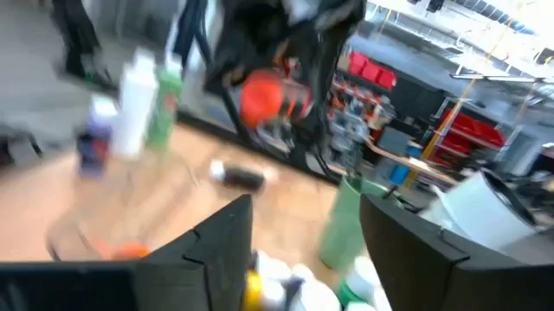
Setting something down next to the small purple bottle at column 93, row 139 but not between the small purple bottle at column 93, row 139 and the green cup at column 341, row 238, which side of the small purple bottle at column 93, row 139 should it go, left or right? left
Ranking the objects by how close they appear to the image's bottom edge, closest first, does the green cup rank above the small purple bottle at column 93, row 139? yes
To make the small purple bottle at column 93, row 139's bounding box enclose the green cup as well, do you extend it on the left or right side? right
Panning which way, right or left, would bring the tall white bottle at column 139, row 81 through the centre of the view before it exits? left
